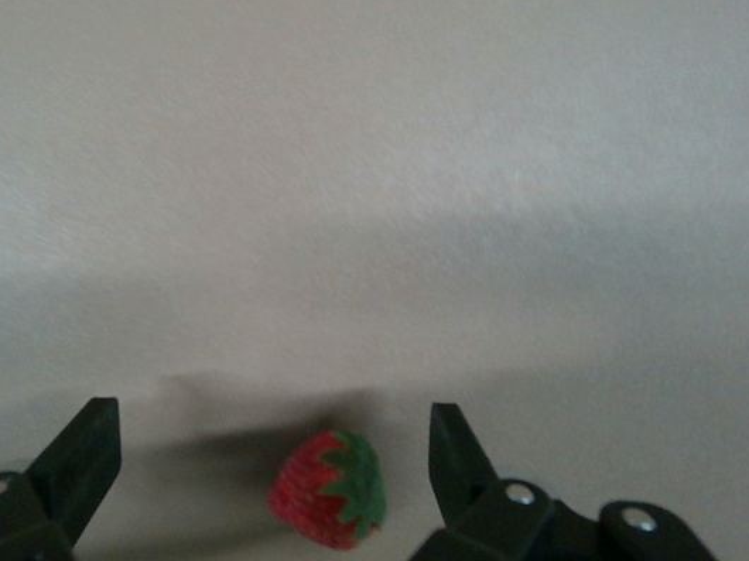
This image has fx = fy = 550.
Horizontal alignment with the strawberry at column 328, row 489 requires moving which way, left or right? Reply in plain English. The answer is right.
